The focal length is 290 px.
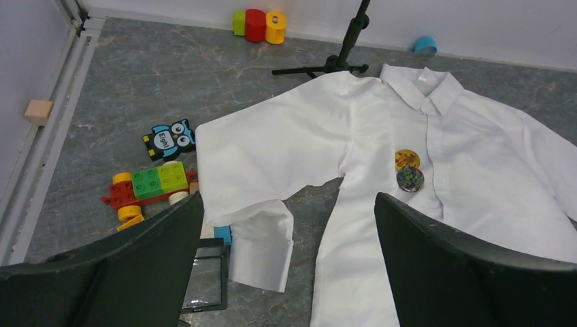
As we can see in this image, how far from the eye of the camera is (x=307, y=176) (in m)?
0.464

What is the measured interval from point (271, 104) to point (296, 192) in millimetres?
150

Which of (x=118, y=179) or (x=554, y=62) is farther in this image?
(x=554, y=62)

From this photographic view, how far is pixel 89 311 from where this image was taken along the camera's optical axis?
6.5 centimetres

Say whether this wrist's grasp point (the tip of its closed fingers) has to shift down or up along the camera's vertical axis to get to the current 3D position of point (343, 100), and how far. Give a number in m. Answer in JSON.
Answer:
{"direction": "up", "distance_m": 0.123}

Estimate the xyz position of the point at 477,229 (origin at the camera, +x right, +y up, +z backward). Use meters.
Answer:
(0.303, -0.106, -0.478)

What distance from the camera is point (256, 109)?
0.477 meters

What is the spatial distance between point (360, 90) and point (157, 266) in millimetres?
456

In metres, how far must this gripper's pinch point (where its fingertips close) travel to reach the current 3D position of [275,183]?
0.297

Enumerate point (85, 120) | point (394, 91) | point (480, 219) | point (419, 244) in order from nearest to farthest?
point (419, 244) → point (85, 120) → point (480, 219) → point (394, 91)

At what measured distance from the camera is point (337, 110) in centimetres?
48.2

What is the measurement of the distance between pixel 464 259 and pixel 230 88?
491 mm

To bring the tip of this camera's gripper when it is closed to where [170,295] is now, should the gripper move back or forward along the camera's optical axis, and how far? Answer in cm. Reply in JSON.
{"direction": "back", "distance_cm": 4.2}

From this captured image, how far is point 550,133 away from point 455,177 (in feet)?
0.916

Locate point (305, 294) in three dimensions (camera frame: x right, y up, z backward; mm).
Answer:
(16, -173, -390)

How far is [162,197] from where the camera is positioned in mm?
389

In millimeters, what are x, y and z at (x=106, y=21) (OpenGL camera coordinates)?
(-340, 260, -530)

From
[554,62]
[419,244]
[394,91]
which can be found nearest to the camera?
[419,244]

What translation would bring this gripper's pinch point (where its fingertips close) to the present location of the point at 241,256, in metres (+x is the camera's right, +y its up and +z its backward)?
(-0.066, -0.103, -0.239)

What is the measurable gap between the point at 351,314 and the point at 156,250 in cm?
36.1

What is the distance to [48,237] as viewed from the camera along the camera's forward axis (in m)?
0.366

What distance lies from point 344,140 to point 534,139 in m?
0.411

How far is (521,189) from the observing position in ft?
1.735

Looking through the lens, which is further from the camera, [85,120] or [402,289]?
[85,120]

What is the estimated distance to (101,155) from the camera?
422 millimetres

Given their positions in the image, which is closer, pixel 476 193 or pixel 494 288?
pixel 494 288

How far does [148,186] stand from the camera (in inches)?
14.51
